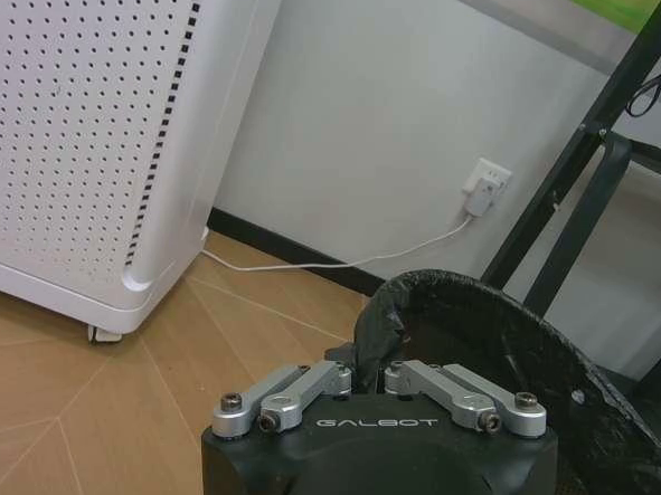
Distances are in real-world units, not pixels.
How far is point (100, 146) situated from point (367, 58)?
613 mm

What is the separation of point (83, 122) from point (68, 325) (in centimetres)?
33.0

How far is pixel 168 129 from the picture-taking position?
507 mm

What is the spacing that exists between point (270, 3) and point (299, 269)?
63.2cm

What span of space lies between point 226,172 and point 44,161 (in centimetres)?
54.2

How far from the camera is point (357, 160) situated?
101.7 centimetres

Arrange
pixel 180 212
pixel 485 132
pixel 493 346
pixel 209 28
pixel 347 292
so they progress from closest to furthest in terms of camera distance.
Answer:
pixel 493 346, pixel 209 28, pixel 180 212, pixel 485 132, pixel 347 292

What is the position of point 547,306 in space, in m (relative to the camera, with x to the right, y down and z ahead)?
(0.388, 0.106, 0.775)

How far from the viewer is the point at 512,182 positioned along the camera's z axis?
39.54 inches

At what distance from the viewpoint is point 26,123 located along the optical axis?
1.664 feet

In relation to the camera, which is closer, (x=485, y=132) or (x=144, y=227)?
(x=144, y=227)

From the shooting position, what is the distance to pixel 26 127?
51.0cm

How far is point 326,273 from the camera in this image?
112.0 centimetres

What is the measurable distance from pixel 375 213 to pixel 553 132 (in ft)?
1.41

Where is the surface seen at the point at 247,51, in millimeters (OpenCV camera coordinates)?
(-114, -271, 614)

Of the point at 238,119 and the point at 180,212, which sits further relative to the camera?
the point at 238,119

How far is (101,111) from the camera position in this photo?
49.6 cm

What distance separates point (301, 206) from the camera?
107.1cm

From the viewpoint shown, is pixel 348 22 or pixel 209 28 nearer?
pixel 209 28

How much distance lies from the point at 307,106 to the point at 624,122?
69.0 centimetres

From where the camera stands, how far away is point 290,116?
3.257 feet

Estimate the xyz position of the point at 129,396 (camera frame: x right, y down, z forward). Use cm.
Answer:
(-27.8, 20.6, 60.9)

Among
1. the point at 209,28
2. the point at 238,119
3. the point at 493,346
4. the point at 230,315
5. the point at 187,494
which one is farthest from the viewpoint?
the point at 230,315
